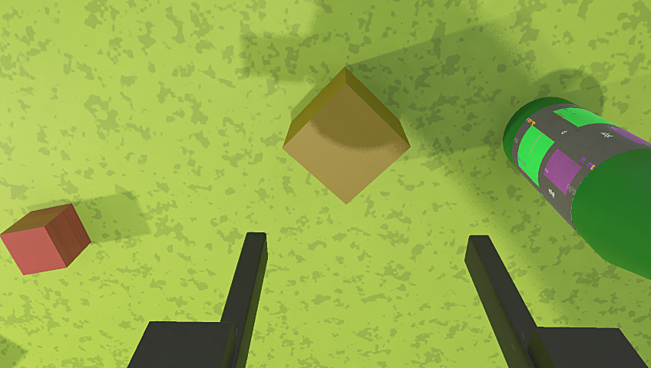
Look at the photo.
Camera view: the bottle at [587, 176] left or right of the gripper?
(A) right (B) left
(A)
How far must the fingertips go to be at the block at [345, 136]?
(A) 9.6 centimetres (B) 4.5 centimetres
(A)
Find the gripper-frame vertical offset from the pointing axis to the spot at [534, 10].
(A) down by 4.2 centimetres (B) up by 4.2 centimetres
(B)
Is the block at [46, 239] inside 50 centimetres of the manipulator's finger tips?
(A) Yes (B) No
(A)
please estimate depth for the bottle at [587, 176]
(A) 17.0 centimetres (B) 32.8 centimetres
(A)
Which way in the onboard image, up or down, gets the tool pointing at the spot at [486, 19]?
(A) down (B) up
(B)
Which way, and how far, should the hand shift sideways to be centered on the spot at [534, 10]?
(A) right by 9.2 centimetres (B) left by 9.2 centimetres
(A)
Compute the distance from the fingertips to the spot at [216, 217].
(A) 25.8 centimetres (B) 17.7 centimetres
(B)
